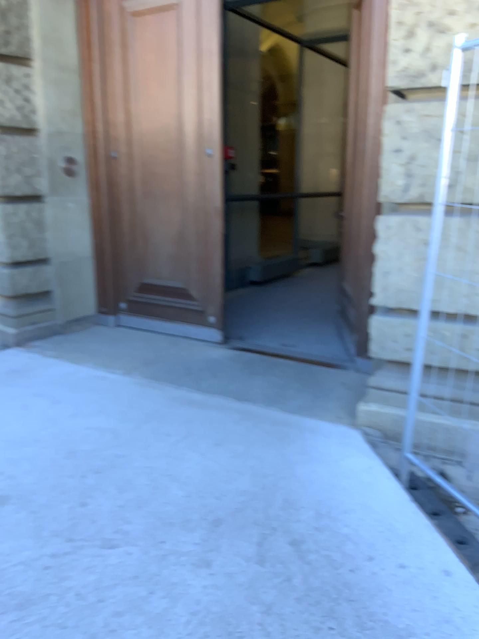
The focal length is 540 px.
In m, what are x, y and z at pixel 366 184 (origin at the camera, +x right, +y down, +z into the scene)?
(0.74, -0.78, 3.17)

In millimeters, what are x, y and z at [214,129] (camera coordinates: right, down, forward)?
(-191, -1381, 3955)

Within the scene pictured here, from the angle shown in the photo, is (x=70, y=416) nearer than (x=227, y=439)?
No

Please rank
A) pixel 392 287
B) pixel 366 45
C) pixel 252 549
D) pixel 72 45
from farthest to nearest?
1. pixel 72 45
2. pixel 366 45
3. pixel 392 287
4. pixel 252 549

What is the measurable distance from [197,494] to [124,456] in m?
0.49

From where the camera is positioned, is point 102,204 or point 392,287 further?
point 102,204

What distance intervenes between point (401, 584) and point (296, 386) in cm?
163

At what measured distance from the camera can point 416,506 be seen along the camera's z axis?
2396mm

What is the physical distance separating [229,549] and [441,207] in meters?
1.69

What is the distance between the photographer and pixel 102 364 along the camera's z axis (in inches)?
151

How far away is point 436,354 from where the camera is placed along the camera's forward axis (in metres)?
2.64

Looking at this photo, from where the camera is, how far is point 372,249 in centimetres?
285

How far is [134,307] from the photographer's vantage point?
4.67 meters

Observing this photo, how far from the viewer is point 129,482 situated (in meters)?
2.43

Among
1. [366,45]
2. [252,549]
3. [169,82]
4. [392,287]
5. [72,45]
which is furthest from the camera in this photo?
[72,45]

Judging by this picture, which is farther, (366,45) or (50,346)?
(50,346)

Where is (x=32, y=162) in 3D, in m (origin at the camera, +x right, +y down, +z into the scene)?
(-1.64, -1.23, 4.25)

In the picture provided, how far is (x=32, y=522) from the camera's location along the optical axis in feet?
7.17

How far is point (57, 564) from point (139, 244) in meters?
2.97

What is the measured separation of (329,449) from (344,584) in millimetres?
863

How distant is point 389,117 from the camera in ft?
8.19

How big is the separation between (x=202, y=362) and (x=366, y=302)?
128 centimetres

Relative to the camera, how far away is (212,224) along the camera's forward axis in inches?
162
